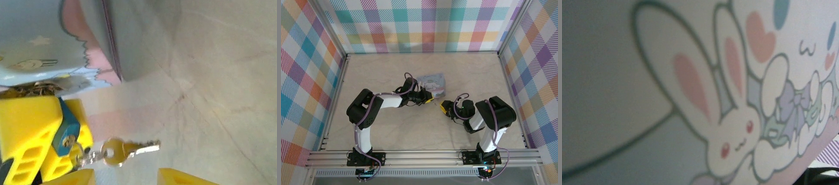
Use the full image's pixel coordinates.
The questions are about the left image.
- end effector lateral offset to the small blue padlock near (66, 124) (cm; use signs: + is right): -3.2
- the small blue padlock near (66, 124) approach-axis distance ahead of gripper (cm): 4.2
